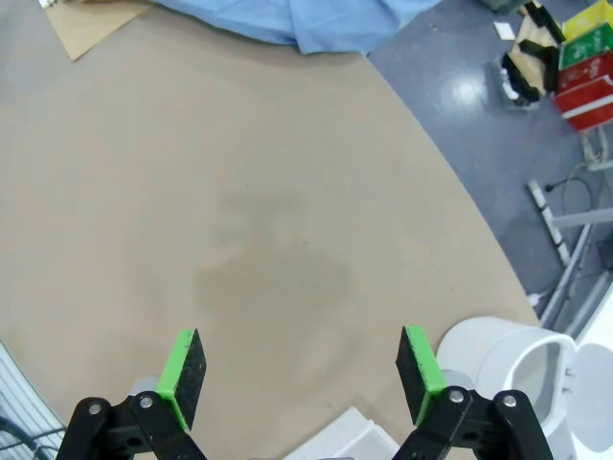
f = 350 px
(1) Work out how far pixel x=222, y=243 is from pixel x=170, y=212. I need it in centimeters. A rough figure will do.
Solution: 7 cm
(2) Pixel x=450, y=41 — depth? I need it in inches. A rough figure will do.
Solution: 55 in
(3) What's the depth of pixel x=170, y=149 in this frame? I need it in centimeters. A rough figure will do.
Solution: 36 cm
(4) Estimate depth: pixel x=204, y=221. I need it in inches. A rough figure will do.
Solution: 14 in
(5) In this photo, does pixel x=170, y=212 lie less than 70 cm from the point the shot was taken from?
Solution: yes
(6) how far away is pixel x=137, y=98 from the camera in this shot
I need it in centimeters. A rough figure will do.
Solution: 35 cm
